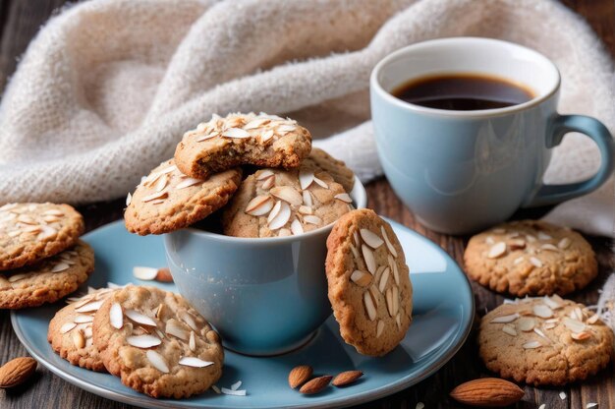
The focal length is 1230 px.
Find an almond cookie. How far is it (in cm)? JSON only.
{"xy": [368, 283], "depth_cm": 44.4}
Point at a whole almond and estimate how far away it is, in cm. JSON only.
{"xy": [487, 392], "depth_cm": 45.9}
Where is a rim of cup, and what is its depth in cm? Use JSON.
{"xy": [458, 44], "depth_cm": 59.0}
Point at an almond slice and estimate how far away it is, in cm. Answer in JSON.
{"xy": [195, 362], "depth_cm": 44.5}
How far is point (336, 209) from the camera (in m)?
0.46
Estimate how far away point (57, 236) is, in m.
0.51
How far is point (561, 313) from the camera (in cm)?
49.5
